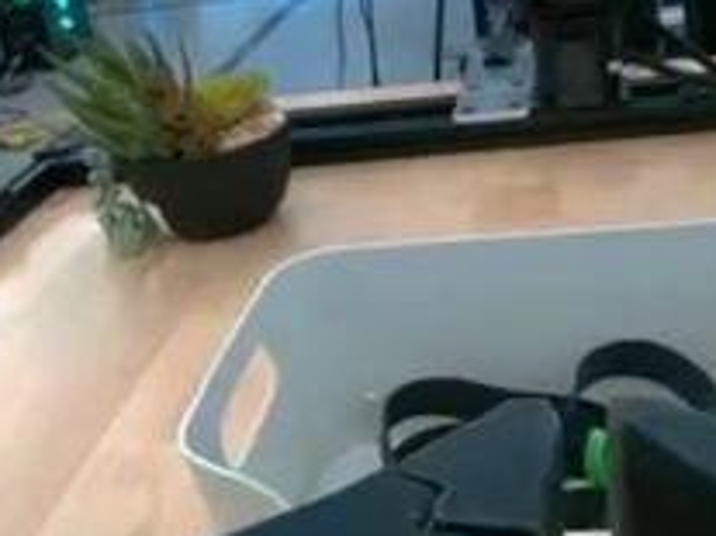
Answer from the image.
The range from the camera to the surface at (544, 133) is 28 inches.
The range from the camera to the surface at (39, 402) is 20 inches.
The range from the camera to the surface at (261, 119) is 26 inches.
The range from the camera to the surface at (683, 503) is 3 inches.
